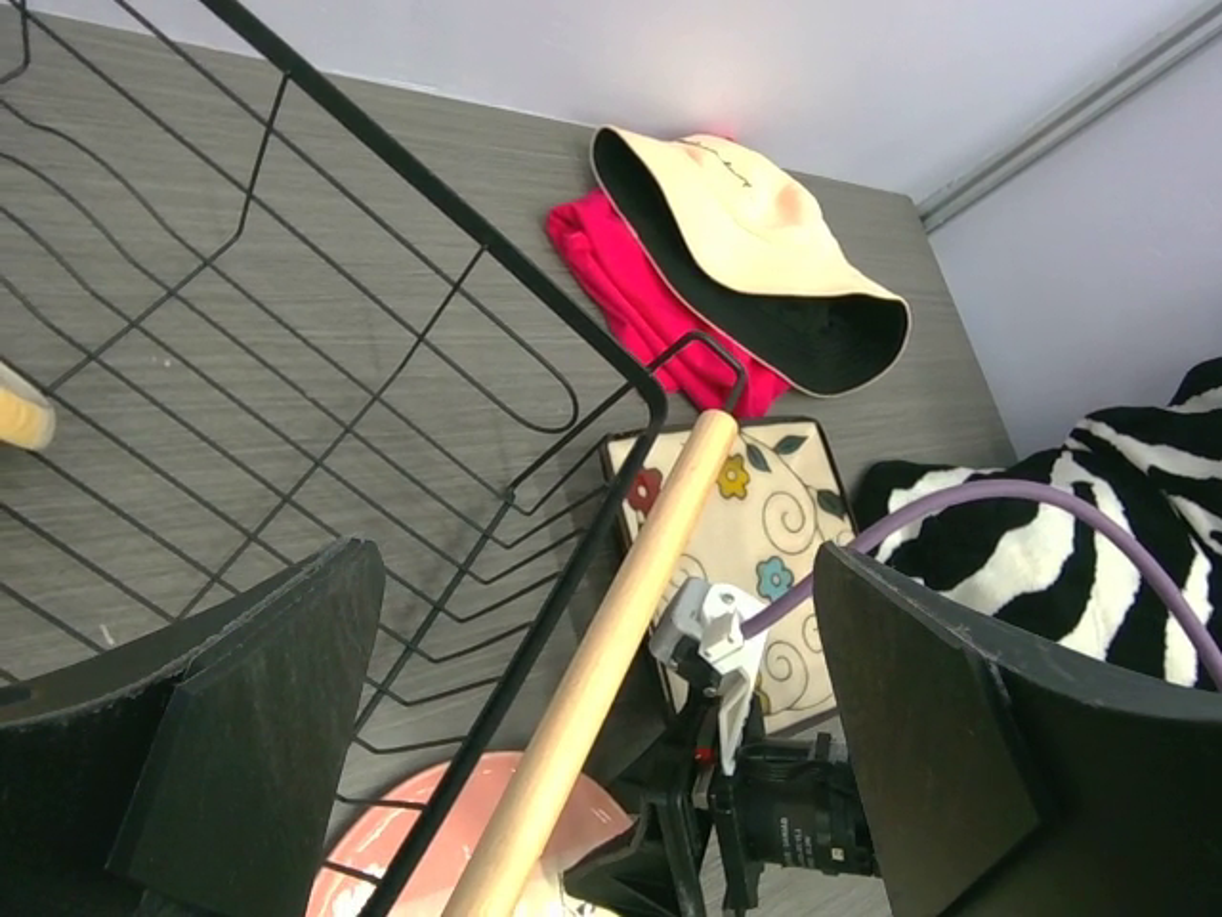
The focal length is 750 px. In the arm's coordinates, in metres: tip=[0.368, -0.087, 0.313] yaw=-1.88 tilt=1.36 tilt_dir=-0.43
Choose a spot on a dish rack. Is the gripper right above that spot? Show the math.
Dish rack: pixel (270, 386)
Going straight down, the gripper lands at: (313, 720)
Gap right in the image: about -0.053 m
Gap up in the image: about 0.177 m
Image right, in the arm's axes = (cos(yaw), sin(yaw)) = (cos(-1.88), sin(-1.88)) = (-0.304, -0.953)
Image up, in the arm's axes = (-sin(yaw), cos(yaw)) = (0.953, -0.304)
Move = gap right * image right + gap up * image up = -0.053 * (-0.304, -0.953) + 0.177 * (0.953, -0.304) = (0.185, -0.003) m
Goal = tip + move = (0.368, -0.087) + (0.185, -0.003) = (0.553, -0.090) m
Distance to move = sqrt(0.185^2 + (-0.003)^2) = 0.185 m
Lined up (within 0.02 m)? 0.185 >= 0.02, so no
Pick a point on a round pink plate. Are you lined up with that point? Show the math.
Round pink plate: pixel (592, 820)
Going straight down, the gripper lands at: (313, 720)
Gap right in the image: about 0.154 m
Gap up in the image: about -0.046 m
Image right, in the arm's axes = (cos(yaw), sin(yaw)) = (cos(-1.88), sin(-1.88)) = (-0.304, -0.953)
Image up, in the arm's axes = (-sin(yaw), cos(yaw)) = (0.953, -0.304)
Move = gap right * image right + gap up * image up = 0.154 * (-0.304, -0.953) + (-0.046) * (0.953, -0.304) = (-0.091, -0.133) m
Goal = tip + move = (0.368, -0.087) + (-0.091, -0.133) = (0.277, -0.220) m
Distance to move = sqrt((-0.091)^2 + (-0.133)^2) = 0.161 m
Lined up (within 0.02 m)? 0.161 >= 0.02, so no
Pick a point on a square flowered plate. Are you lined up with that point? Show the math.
Square flowered plate: pixel (778, 505)
Going straight down, the gripper lands at: (313, 720)
Gap right in the image: about 0.292 m
Gap up in the image: about 0.161 m
Image right, in the arm's axes = (cos(yaw), sin(yaw)) = (cos(-1.88), sin(-1.88)) = (-0.304, -0.953)
Image up, in the arm's axes = (-sin(yaw), cos(yaw)) = (0.953, -0.304)
Move = gap right * image right + gap up * image up = 0.292 * (-0.304, -0.953) + 0.161 * (0.953, -0.304) = (0.065, -0.327) m
Goal = tip + move = (0.368, -0.087) + (0.065, -0.327) = (0.433, -0.414) m
Distance to move = sqrt(0.065^2 + (-0.327)^2) = 0.333 m
Lined up (within 0.02 m)? 0.333 >= 0.02, so no
